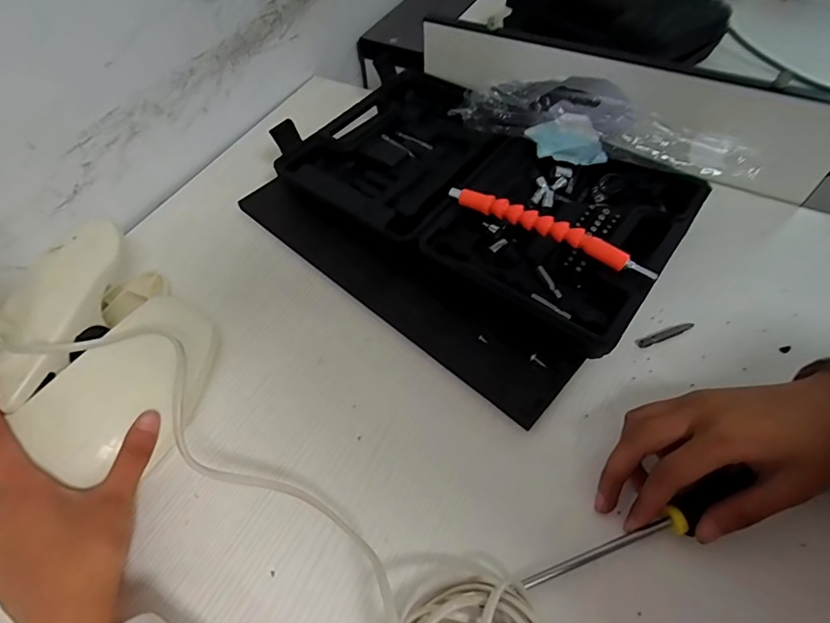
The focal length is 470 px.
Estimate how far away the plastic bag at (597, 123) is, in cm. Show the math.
Opposite edges: (451, 113), (748, 148)
Real size ≈ 27.8 cm
Size in pixels = sqrt((748 - 451)^2 + (148 - 113)^2) = 299 px
Depth = focal length * real size / size in pixels = 470 * 27.8 / 299 = 43.7 cm
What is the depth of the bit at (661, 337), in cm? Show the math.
Opposite edges: (637, 345), (693, 323)
Real size ≈ 4.7 cm
Size in pixels = sqrt((693 - 637)^2 + (345 - 323)^2) = 60 px
Depth = focal length * real size / size in pixels = 470 * 4.7 / 60 = 36.8 cm
